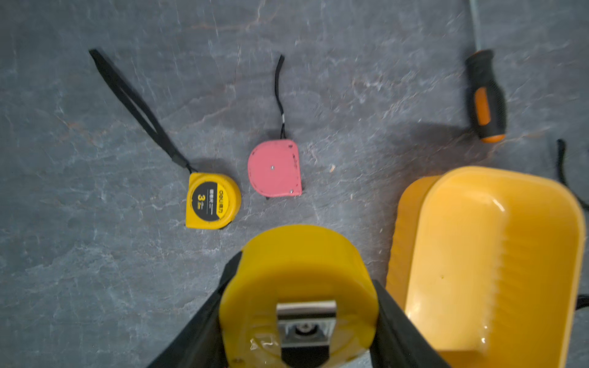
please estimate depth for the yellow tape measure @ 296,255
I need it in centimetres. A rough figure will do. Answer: 7 cm
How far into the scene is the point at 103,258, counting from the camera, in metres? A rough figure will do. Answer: 0.24 m
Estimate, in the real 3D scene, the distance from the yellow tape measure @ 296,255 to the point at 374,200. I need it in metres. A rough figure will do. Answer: 0.20 m
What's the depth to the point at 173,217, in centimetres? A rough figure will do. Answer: 24 cm
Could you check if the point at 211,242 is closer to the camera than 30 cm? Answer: yes
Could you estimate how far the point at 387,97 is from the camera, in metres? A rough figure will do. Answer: 0.25 m
